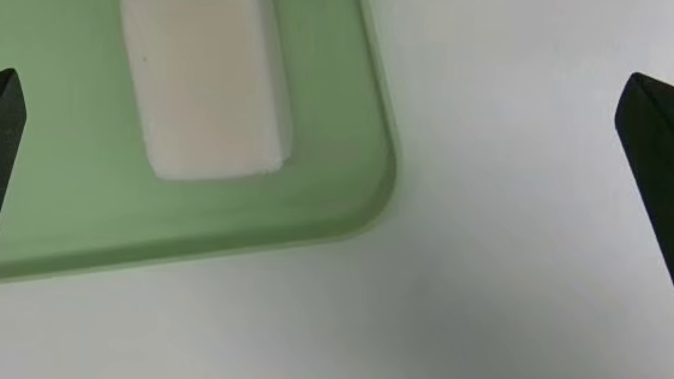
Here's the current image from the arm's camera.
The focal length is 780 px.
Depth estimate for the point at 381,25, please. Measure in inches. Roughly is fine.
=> 12 in.
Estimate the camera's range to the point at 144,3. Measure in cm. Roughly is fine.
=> 30 cm.
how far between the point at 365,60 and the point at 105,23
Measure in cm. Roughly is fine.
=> 12 cm.
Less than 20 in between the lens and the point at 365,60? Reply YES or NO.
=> YES.
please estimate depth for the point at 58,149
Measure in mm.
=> 363 mm.
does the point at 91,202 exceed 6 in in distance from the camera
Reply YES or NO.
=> YES.
